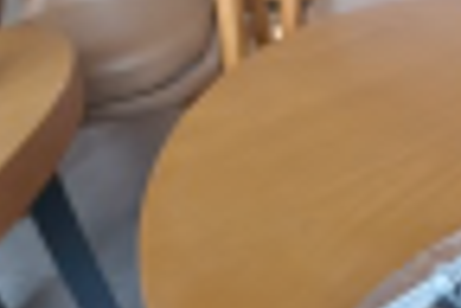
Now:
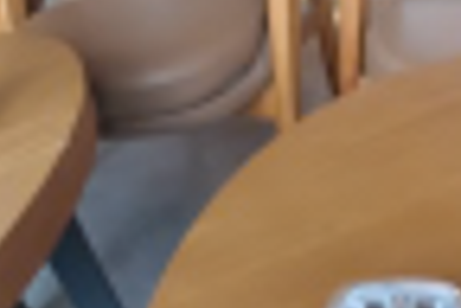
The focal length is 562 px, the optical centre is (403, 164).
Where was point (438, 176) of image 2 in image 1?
[375, 69]
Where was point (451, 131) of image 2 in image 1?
[383, 44]
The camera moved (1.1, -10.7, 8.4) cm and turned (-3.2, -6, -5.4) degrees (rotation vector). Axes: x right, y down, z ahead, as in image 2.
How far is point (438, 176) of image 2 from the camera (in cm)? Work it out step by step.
Same point in image 1: (375, 69)
Lens distortion: small
Corrected for the turn = (375, 69) rotated by (3.2, 6, 5.4) degrees = (445, 37)
Disparity in y = 37 - 176 = -139 px
Pixels from centre = 37 - 164 = -127 px
Depth = (focal length * move down - pixels from centre * move ahead) / disparity = (562 * (-10.7) - (-127) * 8.4) / (-139) = (-6013.4 - (-1066.8)) / (-139) = -4946.6 / (-139) = 35.6 cm
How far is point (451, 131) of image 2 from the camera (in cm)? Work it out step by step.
Same point in image 1: (383, 44)
Lens distortion: small
Corrected for the turn = (383, 44) rotated by (3.2, 6, 5.4) degrees = (455, 12)
Disparity in y = 12 - 131 = -119 px
Pixels from centre = 12 - 164 = -152 px
Depth = (focal length * move down - pixels from centre * move ahead) / disparity = (562 * (-10.7) - (-152) * 8.4) / (-119) = (-6013.4 - (-1276.8)) / (-119) = -4736.6 / (-119) = 39.8 cm
